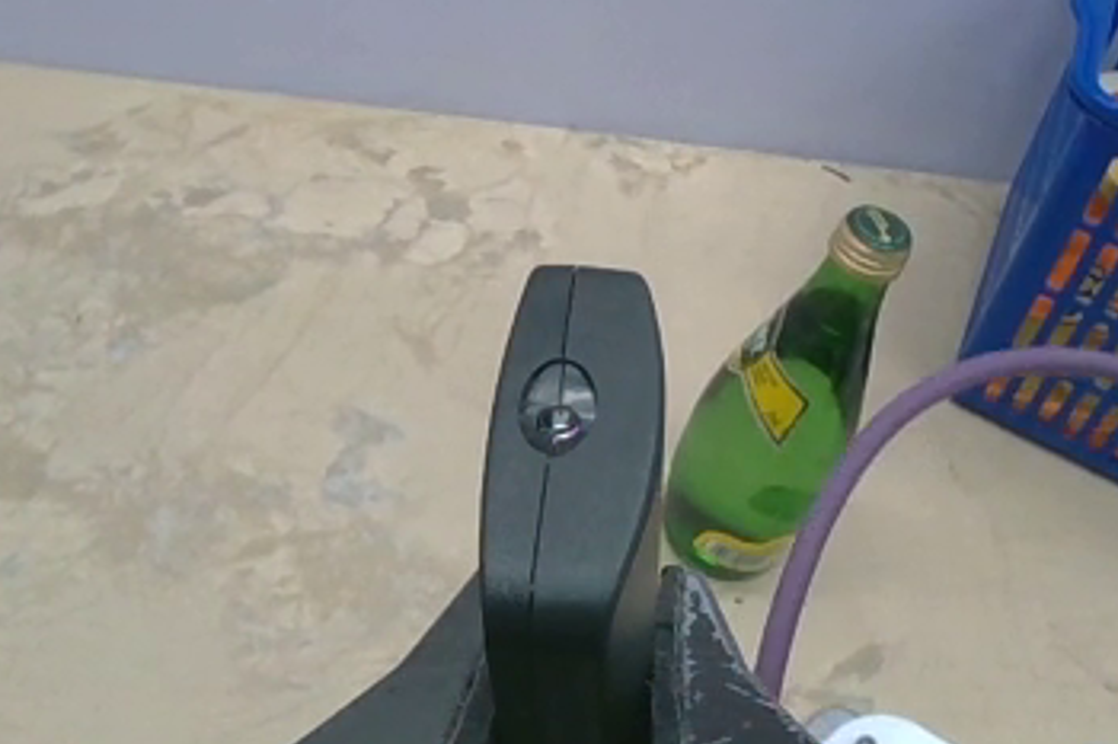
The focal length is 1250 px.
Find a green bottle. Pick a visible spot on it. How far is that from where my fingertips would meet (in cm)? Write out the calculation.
Where the fingertips would meet: at (593, 592), depth ≈ 14.8 cm
Green bottle: at (774, 423), depth ≈ 48.5 cm
Forward = object depth − fingertip depth = 48.5 − 14.8 = 33.7 cm
Right of the fingertips ≈ 5.2 cm
Down from the fingertips ≈ -1.0 cm
Distance = √(forward² + right² + down²) = √(33.7² + 5.2² + (-1.0)²) = 34.1 cm
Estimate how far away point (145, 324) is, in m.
0.561
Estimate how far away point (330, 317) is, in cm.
59.7
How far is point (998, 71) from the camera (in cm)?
79.7
